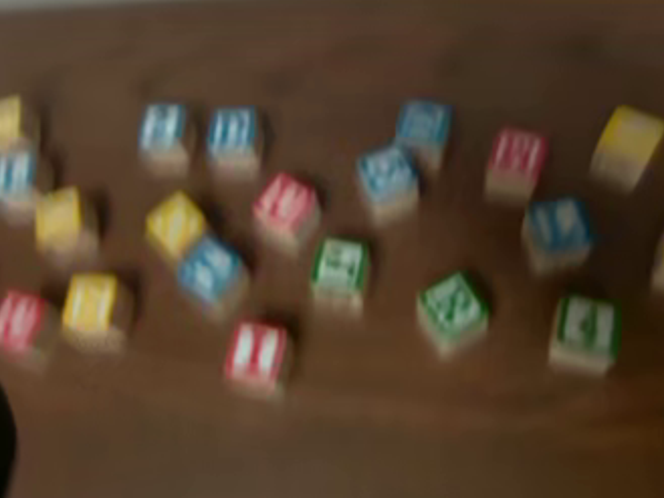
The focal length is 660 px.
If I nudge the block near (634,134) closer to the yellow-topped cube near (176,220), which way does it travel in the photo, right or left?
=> Left.
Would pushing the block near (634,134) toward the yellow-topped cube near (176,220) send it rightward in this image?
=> No.
